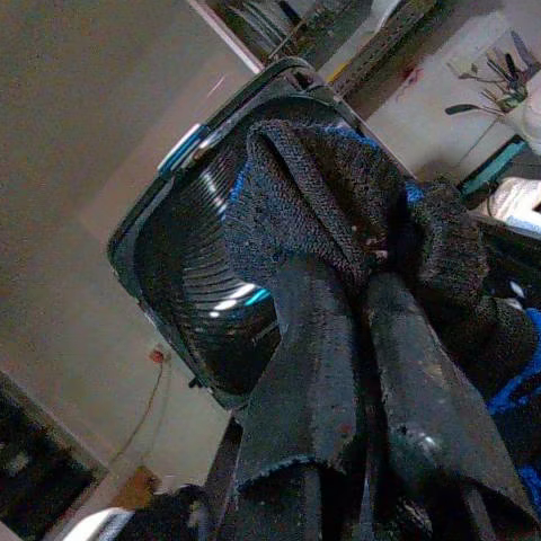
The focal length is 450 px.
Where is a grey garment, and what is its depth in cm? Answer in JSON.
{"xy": [319, 192], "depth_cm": 9.9}
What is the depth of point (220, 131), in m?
0.753
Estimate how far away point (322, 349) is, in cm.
6.5
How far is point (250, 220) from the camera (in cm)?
11.9
